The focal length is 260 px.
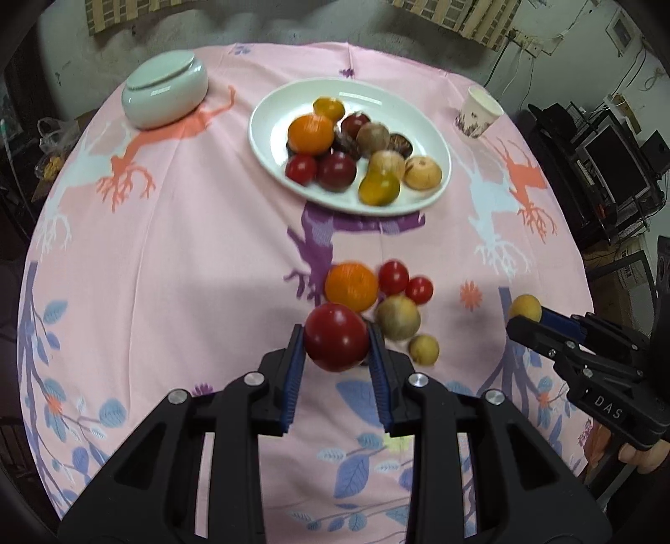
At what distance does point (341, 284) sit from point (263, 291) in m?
0.071

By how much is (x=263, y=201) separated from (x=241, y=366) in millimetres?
156

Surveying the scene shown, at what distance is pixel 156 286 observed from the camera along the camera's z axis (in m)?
0.198

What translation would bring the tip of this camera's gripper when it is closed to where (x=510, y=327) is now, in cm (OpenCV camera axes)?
(11.6, 0.6, 0.8)

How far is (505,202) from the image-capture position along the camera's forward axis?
0.327 metres

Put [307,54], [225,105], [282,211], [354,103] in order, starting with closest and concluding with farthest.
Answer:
1. [282,211]
2. [225,105]
3. [354,103]
4. [307,54]

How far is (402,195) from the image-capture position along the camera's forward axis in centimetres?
28.3

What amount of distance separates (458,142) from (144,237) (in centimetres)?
46.5

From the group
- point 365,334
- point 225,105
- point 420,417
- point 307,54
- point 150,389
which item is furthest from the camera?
point 307,54

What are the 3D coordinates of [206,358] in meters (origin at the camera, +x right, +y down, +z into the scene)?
(-0.110, 0.079, 0.189)

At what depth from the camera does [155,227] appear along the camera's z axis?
21.6 centimetres

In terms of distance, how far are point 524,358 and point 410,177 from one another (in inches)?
10.67

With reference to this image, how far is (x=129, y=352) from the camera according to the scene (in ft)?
0.559

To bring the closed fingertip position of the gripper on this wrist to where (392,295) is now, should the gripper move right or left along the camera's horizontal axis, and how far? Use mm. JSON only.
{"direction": "right", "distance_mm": 53}

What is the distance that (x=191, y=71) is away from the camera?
23.3 cm

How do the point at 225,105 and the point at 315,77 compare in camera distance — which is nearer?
the point at 225,105

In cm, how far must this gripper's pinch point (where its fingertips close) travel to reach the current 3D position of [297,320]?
9.5

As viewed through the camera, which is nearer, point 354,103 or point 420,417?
point 420,417

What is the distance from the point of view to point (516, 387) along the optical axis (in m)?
0.231

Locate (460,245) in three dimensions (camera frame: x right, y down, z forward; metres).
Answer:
(0.152, -0.025, 0.284)

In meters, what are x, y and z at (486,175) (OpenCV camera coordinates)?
(0.242, -0.146, 0.342)

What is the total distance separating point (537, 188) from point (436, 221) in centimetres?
28.7

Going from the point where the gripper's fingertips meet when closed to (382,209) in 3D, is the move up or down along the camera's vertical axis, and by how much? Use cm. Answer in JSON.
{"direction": "up", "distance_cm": 8.9}

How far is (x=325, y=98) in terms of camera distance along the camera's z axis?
28.1cm

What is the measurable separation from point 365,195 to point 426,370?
0.181 m

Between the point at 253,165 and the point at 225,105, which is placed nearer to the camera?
the point at 253,165

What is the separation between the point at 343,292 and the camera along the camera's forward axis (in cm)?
20.4
